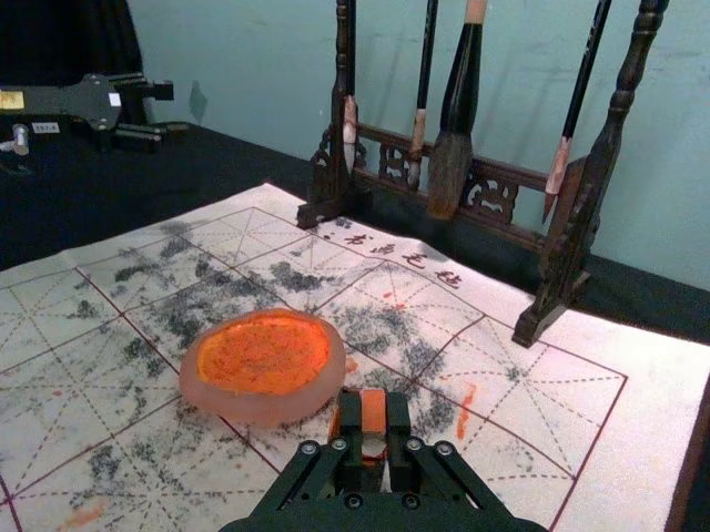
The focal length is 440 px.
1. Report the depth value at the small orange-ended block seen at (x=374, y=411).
Close to 15.3 centimetres.
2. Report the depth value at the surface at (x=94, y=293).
Close to 35.3 centimetres.
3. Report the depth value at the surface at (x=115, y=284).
Close to 36.5 centimetres.
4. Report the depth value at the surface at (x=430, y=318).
Close to 32.2 centimetres.
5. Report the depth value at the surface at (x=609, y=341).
Close to 30.7 centimetres.
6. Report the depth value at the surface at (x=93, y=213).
Close to 48.5 centimetres.
